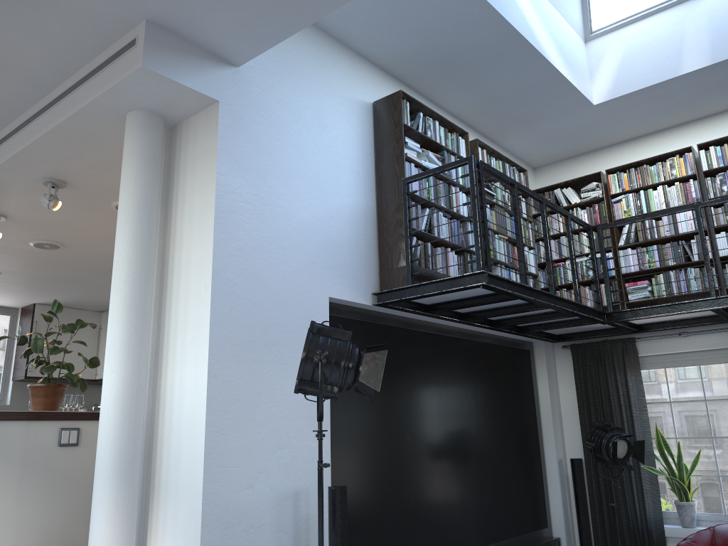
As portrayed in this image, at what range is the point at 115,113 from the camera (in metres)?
4.03

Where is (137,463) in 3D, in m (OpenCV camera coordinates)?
(-1.25, 1.19, 3.48)

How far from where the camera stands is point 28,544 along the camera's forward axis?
13.4 ft

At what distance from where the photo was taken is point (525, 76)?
18.4ft

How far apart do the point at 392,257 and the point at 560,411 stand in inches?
128

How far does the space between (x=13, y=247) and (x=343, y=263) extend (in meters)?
4.22

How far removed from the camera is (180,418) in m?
3.52

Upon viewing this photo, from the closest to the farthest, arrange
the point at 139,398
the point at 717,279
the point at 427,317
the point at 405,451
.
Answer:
the point at 139,398, the point at 405,451, the point at 427,317, the point at 717,279

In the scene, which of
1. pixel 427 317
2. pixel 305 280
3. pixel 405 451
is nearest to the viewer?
pixel 305 280

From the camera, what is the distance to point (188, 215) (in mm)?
3879

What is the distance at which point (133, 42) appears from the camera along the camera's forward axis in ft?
12.0

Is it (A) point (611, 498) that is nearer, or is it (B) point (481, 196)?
(B) point (481, 196)

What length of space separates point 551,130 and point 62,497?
551 cm

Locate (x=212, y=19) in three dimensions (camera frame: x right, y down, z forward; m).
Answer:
(-0.87, -1.32, 3.63)

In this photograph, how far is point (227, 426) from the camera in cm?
347

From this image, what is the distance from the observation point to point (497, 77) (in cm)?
562

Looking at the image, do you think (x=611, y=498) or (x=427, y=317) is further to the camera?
(x=611, y=498)

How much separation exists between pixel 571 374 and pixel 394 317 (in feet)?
9.16

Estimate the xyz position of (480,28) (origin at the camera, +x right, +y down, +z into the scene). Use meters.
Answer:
(0.91, -1.71, 4.92)

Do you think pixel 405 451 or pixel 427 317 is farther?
pixel 427 317

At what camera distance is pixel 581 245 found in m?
6.74

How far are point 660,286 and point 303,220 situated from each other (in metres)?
3.84

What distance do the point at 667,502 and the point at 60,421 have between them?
5.48 metres
